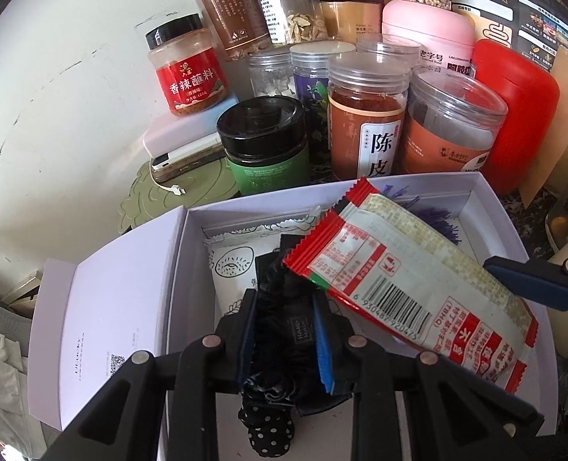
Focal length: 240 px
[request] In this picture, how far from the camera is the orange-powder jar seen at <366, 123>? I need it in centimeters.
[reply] 14.7
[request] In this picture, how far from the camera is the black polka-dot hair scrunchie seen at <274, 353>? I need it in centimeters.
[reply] 10.3
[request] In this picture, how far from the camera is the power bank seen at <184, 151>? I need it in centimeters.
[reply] 25.1
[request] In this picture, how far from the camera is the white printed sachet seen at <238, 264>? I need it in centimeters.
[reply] 13.6
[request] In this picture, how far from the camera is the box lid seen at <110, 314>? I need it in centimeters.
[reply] 13.2
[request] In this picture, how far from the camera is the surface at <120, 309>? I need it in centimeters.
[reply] 13.0
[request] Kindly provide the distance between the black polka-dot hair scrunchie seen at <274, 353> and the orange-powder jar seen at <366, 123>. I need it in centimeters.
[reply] 15.2
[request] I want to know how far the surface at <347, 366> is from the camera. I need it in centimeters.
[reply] 6.8
